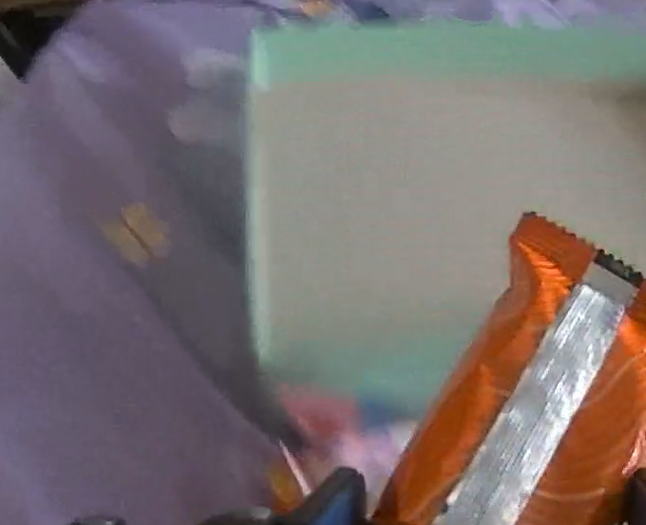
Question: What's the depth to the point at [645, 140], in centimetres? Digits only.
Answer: 43.3

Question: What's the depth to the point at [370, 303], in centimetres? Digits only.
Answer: 34.2

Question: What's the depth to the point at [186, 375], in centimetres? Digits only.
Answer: 31.6

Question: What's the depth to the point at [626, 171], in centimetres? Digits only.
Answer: 40.9

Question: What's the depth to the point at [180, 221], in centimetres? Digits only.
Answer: 38.2

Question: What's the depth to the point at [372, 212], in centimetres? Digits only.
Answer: 38.3

